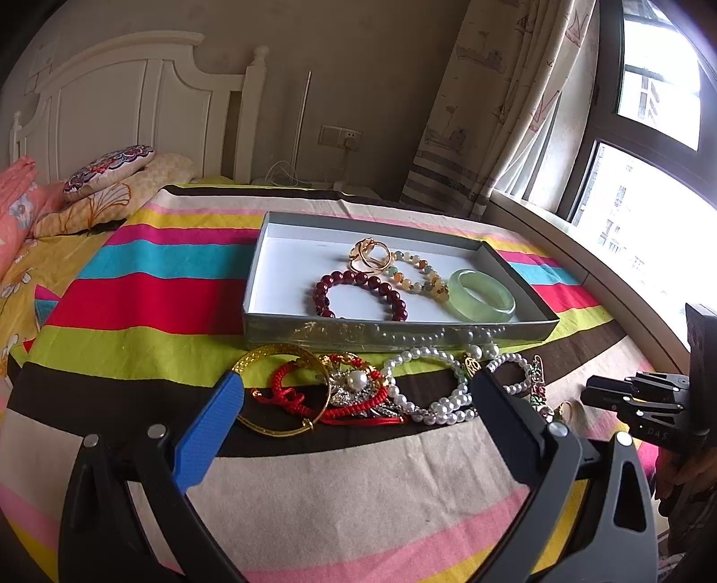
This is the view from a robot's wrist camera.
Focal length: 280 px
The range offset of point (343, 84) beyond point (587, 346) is 59.5 cm.
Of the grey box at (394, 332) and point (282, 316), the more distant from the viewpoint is the grey box at (394, 332).
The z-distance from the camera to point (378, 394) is 15.0 cm.
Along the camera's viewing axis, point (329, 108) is 90.8 cm out.
